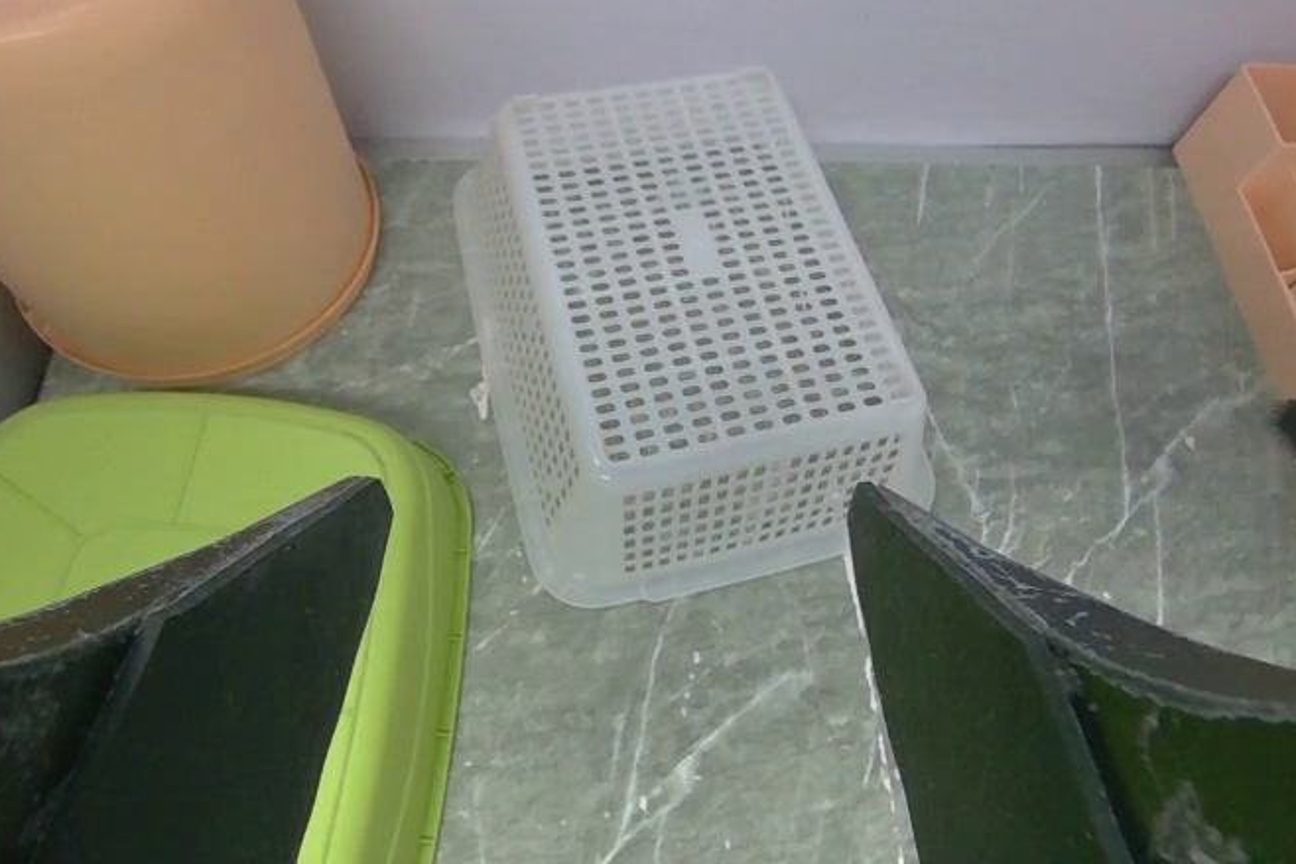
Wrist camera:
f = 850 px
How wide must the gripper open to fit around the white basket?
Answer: approximately 250 millimetres
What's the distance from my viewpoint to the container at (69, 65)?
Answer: approximately 365 millimetres
